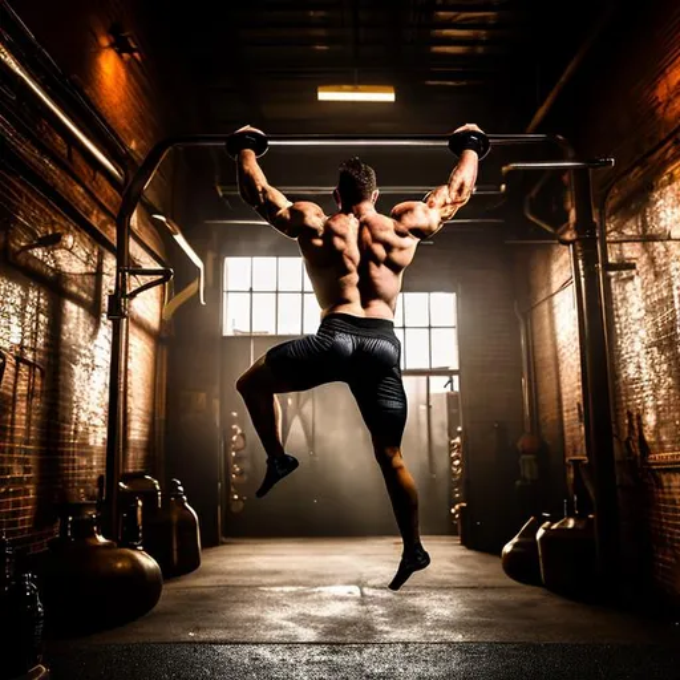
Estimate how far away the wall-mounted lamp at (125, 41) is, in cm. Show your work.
Endpoints: (108, 29), (141, 60)
Physical size ≈ 39.9 cm
Size in pixels = √((141 - 108)² + (60 - 29)²) = 45 px
Focal length ≈ 720 px
Depth = focal length × physical size / size in pixels = 720 × 39.9 / 45 = 638.4 cm
